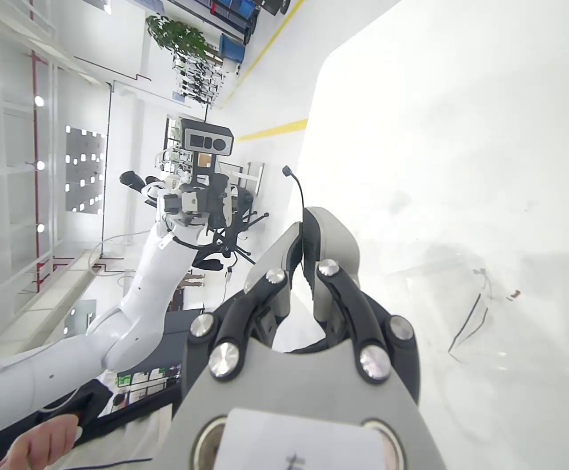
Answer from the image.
**In this image, which is closer: pixel [241, 327] or pixel [262, 85]?**
Pixel [241, 327].

**Depth reading at pixel [110, 363], in feet?**
1.2 ft.

**How far does the camera sit from pixel [274, 96], in feet?**
8.9 ft.

**is pixel [374, 221] closer than 2 ft to the camera**
Yes.

**Distance of pixel [273, 201] from the lens, in feet?**
7.7 ft.

**how far apart pixel [110, 363] and pixel [262, 85]
Answer in feet.**
12.4 ft.

**What is the Euclidean distance between pixel [273, 201] and pixel [374, 221], in feet?**
6.8 ft.

**Say the depth of pixel [244, 244]. Answer in feet.**
9.9 ft.

